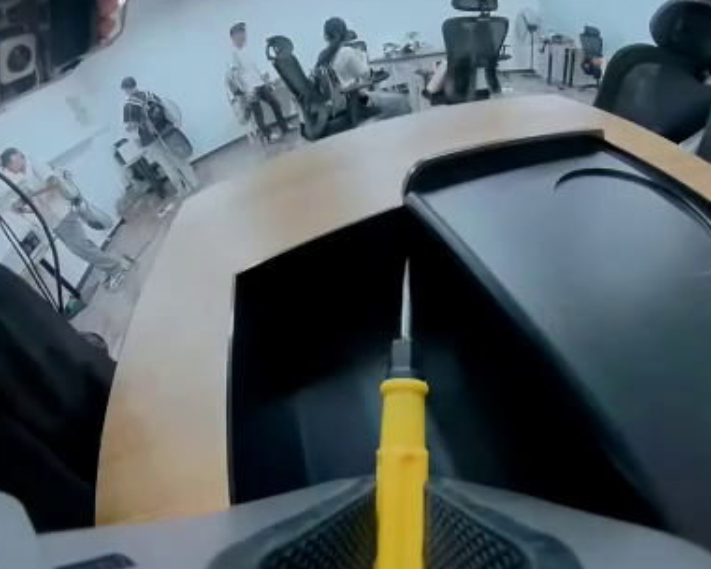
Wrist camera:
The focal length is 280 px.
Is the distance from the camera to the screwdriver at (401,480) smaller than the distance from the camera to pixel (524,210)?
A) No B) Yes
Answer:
B) Yes
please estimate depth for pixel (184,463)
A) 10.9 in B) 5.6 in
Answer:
B) 5.6 in
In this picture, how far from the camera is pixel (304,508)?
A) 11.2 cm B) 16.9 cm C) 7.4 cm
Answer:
C) 7.4 cm
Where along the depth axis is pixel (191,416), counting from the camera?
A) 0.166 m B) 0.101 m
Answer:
A) 0.166 m
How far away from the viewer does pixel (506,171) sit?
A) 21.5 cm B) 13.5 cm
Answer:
B) 13.5 cm
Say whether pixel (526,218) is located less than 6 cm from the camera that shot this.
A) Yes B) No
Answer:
B) No
